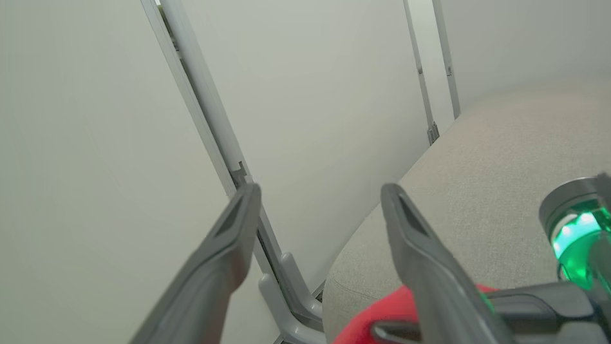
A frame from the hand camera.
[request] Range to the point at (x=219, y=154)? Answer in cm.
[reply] Roughly 68.5 centimetres from the viewpoint.
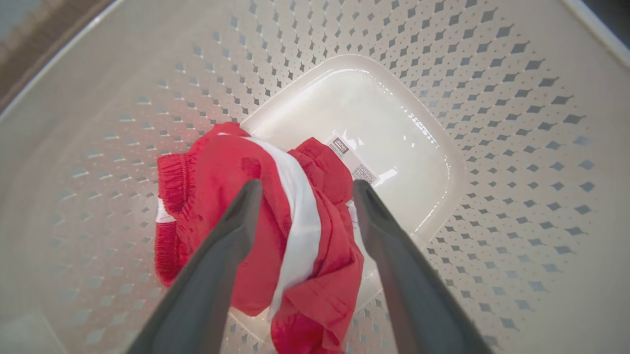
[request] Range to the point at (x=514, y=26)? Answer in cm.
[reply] Roughly 12.7 centimetres from the viewpoint.
